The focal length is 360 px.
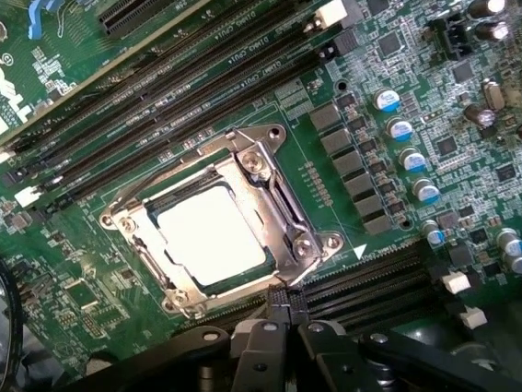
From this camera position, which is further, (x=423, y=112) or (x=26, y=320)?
(x=26, y=320)

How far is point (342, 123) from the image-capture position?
145 mm

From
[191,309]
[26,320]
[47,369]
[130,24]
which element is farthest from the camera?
[47,369]

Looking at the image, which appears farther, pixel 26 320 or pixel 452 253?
pixel 26 320

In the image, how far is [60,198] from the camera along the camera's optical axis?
0.557ft

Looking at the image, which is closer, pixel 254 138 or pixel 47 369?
pixel 254 138

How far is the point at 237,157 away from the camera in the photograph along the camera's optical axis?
0.152 metres

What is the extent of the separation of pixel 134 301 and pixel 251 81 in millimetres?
135

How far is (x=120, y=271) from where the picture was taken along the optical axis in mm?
192

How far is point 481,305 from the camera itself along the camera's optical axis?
172 mm

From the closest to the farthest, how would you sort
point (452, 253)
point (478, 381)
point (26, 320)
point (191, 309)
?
point (478, 381), point (452, 253), point (191, 309), point (26, 320)

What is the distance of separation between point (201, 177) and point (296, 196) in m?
0.043

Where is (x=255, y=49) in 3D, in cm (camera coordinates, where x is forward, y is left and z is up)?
(13.9, 0.2, 5.6)

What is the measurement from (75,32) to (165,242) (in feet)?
0.323

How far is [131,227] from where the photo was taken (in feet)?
0.563

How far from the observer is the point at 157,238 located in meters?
0.172

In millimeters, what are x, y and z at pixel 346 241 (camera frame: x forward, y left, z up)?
(167, -39, -21)

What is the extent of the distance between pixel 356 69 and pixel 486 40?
0.044m

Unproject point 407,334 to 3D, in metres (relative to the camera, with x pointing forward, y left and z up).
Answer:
(0.183, -0.074, -0.070)

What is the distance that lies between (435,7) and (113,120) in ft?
0.438

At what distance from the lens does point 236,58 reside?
0.141 m

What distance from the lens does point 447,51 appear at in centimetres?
12.6

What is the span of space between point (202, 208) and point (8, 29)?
11.1cm
